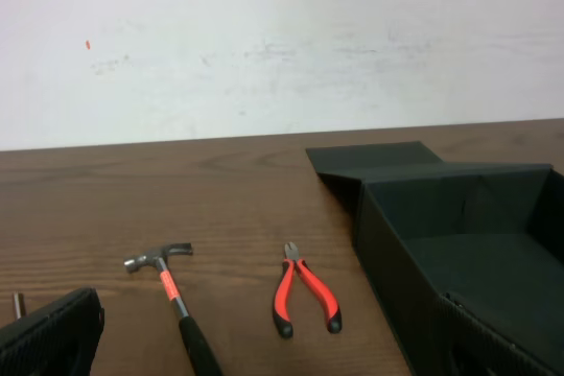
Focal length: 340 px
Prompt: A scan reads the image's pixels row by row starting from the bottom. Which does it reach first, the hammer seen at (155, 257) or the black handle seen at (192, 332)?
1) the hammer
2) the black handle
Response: 2

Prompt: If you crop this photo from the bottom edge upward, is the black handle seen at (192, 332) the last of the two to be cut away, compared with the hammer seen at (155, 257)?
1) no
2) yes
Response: 1

